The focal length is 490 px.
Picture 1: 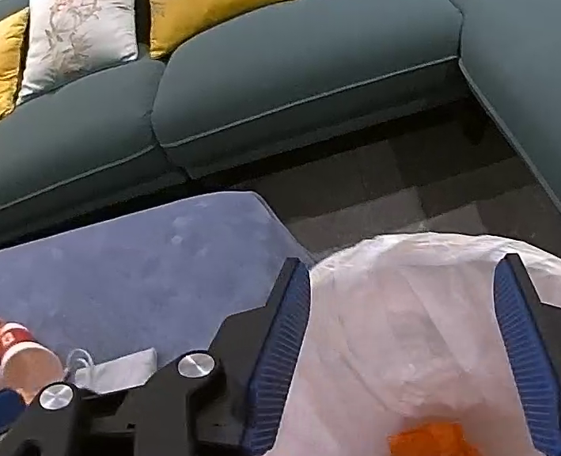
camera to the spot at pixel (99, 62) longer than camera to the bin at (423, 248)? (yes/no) Yes.
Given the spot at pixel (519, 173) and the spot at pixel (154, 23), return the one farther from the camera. The spot at pixel (154, 23).
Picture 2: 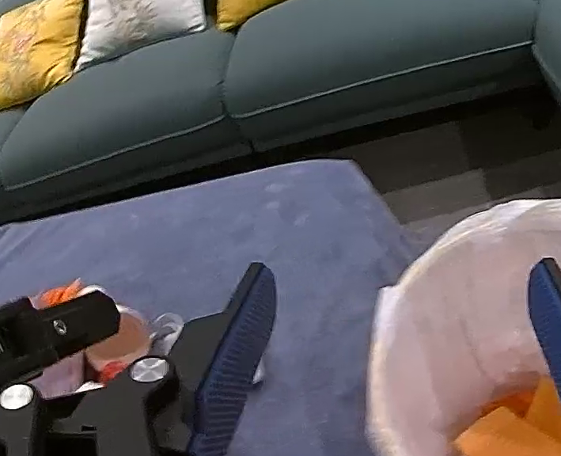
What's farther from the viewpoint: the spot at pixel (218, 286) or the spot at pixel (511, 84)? The spot at pixel (511, 84).
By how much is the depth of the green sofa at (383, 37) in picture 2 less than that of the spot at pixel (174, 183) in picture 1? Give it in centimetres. 23.1 centimetres.
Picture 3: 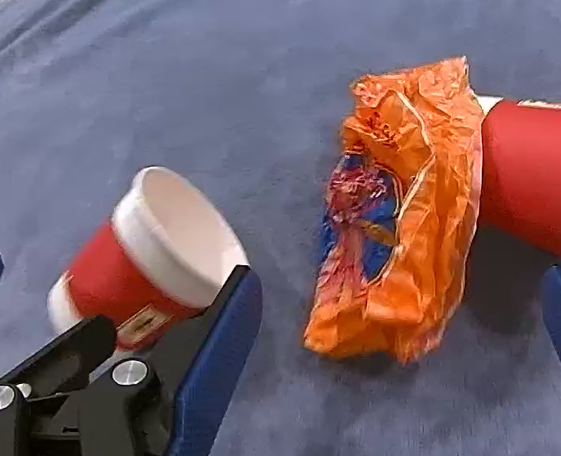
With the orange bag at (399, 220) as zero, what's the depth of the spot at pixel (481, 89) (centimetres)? 7.3 centimetres.
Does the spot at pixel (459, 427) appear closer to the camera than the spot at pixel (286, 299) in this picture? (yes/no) Yes.
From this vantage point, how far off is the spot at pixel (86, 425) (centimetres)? 8.0 centimetres.
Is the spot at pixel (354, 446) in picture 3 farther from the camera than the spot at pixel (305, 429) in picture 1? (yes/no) No.
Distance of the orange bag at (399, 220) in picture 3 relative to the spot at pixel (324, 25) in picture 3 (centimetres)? 18.6 centimetres.
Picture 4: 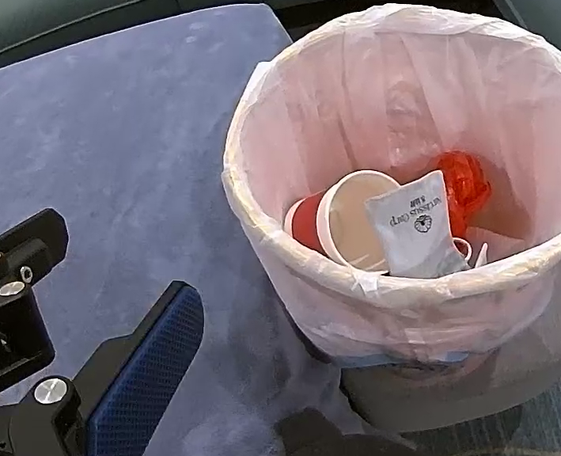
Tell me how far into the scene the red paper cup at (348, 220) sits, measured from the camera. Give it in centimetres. 31.5 centimetres.
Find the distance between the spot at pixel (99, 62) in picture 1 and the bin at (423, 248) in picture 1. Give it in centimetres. 117.3 centimetres.
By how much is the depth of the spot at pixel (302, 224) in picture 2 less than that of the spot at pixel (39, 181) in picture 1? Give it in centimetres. 56.6 centimetres.
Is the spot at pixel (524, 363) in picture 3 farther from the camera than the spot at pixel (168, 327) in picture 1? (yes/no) No.
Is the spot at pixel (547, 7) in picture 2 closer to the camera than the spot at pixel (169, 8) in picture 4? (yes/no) Yes.
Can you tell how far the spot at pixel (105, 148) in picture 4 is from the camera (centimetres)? 49.1 centimetres.
